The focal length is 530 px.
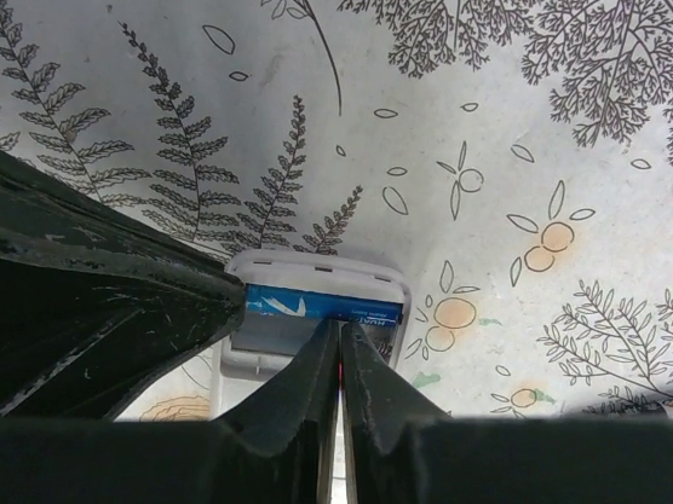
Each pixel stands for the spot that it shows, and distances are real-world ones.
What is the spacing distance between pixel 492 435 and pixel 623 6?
12.9cm

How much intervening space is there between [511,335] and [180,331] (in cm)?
10.0

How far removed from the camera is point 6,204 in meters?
0.074

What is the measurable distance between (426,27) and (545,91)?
34mm

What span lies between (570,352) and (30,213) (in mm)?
153

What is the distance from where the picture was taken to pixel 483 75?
13.0cm

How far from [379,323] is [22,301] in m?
0.085

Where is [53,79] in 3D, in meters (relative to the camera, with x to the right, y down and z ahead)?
(-0.069, -0.042, 0.128)

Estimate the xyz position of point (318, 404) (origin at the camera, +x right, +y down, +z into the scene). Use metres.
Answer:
(-0.003, 0.025, 0.086)

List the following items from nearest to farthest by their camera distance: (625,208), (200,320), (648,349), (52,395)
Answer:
(52,395) < (200,320) < (625,208) < (648,349)

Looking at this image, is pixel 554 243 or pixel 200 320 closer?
pixel 200 320

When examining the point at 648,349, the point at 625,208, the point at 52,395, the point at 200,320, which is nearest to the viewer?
the point at 52,395

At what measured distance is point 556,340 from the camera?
163mm

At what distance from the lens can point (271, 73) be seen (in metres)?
0.129

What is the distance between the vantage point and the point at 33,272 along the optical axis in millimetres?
80

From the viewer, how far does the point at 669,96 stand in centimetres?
13.3

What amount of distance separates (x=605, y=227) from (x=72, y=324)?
0.136m

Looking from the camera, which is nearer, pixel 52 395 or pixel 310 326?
pixel 52 395

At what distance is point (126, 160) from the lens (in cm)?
13.7

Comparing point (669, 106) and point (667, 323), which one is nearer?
point (669, 106)

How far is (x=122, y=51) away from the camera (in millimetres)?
126

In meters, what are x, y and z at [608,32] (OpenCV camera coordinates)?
(0.065, -0.053, 0.126)

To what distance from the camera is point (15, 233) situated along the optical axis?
68 mm
